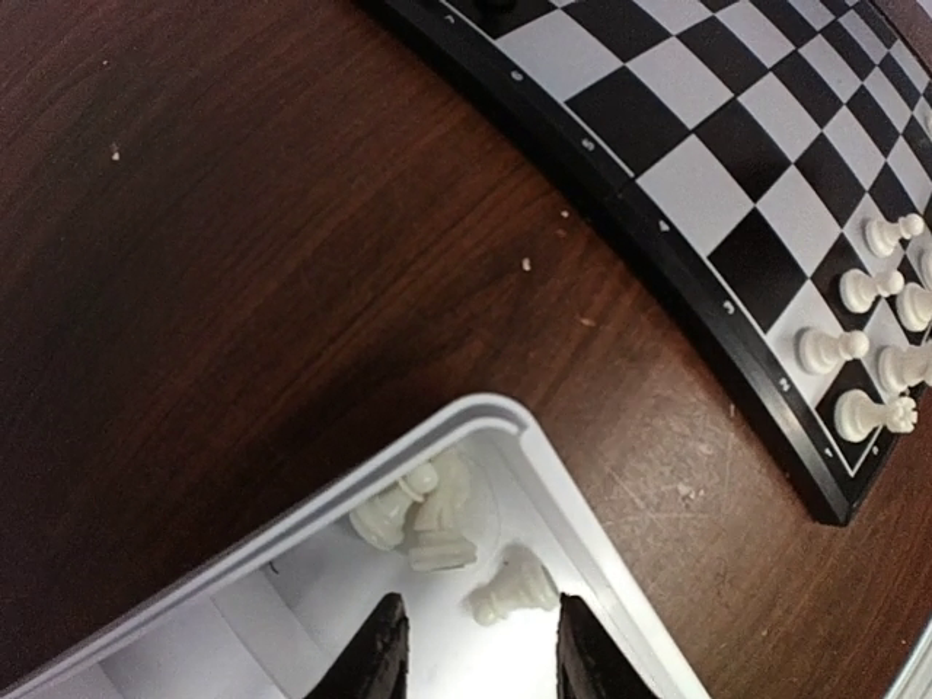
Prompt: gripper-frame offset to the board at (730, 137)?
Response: Using the gripper's own axes, the move from the fingertips to the board at (730, 137) is 8.5 centimetres to the right, 9.9 centimetres up and 10.0 centimetres forward.

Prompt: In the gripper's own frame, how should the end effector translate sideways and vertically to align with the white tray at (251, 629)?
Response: It's 6.9 centimetres to the left and 3.5 centimetres down.

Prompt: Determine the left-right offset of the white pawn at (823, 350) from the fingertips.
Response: Close to 10.9 centimetres to the right.

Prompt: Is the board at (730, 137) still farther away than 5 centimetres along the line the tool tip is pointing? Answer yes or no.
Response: Yes

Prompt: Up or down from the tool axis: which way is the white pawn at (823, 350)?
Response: Shift up.

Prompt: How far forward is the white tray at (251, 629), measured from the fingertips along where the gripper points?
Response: Approx. 1.4 centimetres.

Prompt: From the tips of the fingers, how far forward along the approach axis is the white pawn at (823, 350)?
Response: Close to 5.9 centimetres.

